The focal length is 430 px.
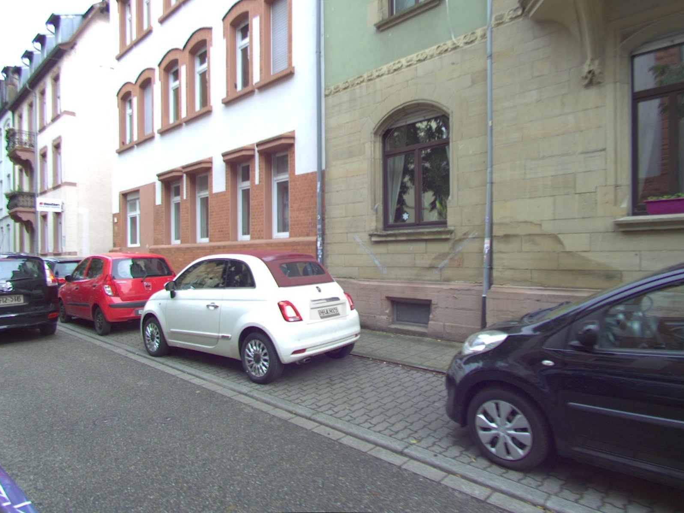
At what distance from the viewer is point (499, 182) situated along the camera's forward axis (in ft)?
19.7

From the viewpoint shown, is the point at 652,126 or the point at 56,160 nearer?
the point at 652,126

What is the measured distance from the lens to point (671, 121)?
4.93 meters

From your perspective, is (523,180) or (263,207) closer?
(523,180)

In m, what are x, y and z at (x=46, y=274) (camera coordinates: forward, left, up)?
(7.82, 5.56, -0.33)

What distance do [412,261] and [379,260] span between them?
70cm

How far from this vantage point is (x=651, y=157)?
17.6ft

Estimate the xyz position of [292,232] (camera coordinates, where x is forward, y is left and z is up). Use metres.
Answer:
(9.15, 1.07, 0.51)

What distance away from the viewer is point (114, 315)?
7657 mm

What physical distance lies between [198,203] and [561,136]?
32.0 ft

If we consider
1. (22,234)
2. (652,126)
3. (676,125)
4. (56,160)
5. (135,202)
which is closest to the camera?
(676,125)

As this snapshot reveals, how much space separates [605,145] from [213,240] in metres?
8.97

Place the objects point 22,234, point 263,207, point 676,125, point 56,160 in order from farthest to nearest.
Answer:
point 22,234 → point 56,160 → point 263,207 → point 676,125

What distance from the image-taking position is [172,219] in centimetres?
1339

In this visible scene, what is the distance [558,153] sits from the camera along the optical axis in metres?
5.53

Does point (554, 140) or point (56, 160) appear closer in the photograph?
point (554, 140)

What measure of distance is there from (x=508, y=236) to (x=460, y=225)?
0.82 metres

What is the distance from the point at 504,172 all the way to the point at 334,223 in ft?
11.2

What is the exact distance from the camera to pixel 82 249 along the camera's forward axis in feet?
68.6

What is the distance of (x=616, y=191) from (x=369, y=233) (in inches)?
148

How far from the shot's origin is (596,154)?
521 centimetres

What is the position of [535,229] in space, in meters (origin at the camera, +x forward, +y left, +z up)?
(5.69, -2.53, 0.34)

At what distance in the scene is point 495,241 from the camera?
6.23m
